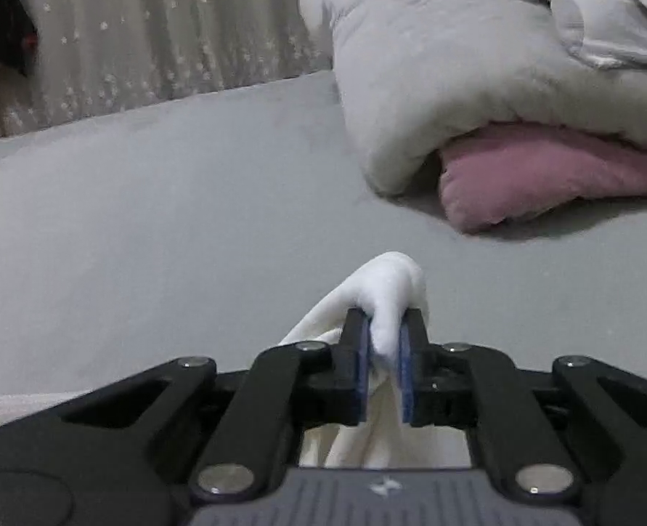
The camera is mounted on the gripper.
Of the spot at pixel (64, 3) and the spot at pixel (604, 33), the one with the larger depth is the spot at pixel (64, 3).
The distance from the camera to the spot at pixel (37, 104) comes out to 7.8 feet.
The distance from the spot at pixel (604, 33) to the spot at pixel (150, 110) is 3.9 feet.
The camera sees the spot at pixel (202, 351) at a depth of 1.3 feet.
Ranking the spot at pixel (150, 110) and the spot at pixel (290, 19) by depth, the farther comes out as the spot at pixel (290, 19).
